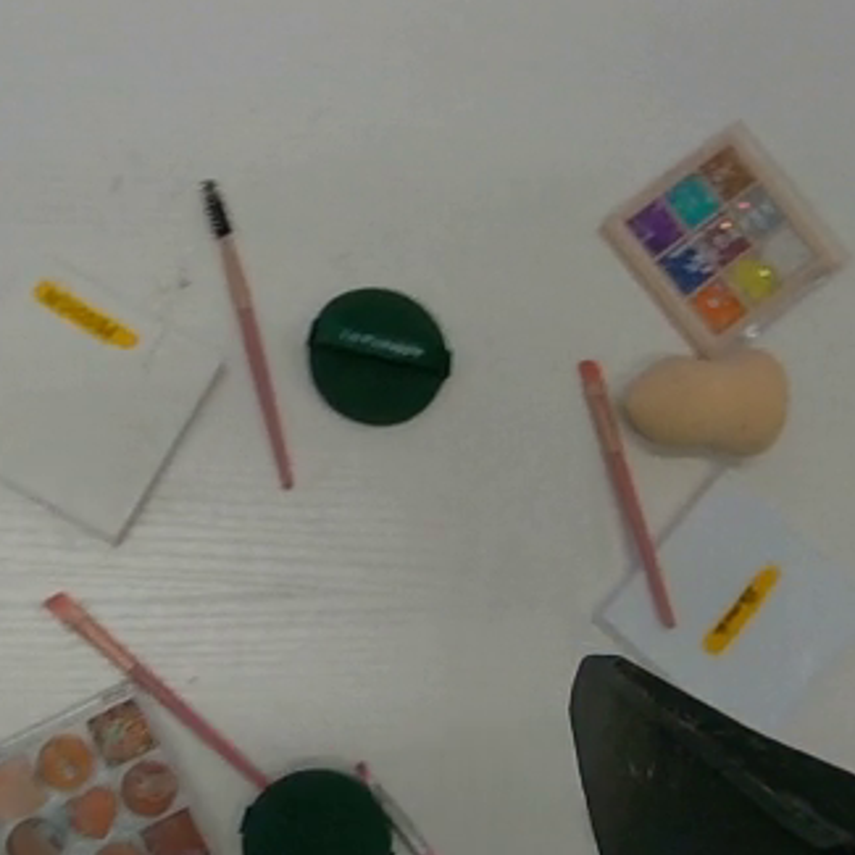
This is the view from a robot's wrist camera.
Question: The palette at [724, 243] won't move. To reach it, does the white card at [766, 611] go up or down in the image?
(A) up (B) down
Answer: A

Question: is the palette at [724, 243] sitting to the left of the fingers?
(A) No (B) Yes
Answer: A

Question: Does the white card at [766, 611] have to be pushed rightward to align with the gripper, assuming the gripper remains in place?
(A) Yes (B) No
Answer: B

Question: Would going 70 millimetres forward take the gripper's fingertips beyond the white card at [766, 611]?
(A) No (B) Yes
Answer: A

